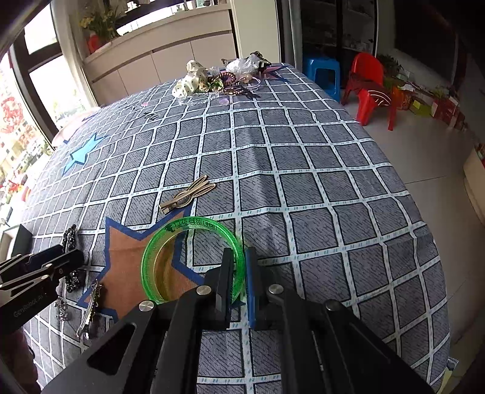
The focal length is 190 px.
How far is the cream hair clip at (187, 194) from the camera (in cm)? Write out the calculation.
Actual size ≈ 5.4 cm
Opposite edges: (162, 210), (210, 181)
Size in pixels = √((210 - 162)² + (210 - 181)²) = 56 px
Depth = focal length · actual size / size in pixels = 190 · 5.4 / 56 = 18.3 cm
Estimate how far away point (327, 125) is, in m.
0.21
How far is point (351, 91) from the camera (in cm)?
121.4
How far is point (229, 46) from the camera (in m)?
0.91
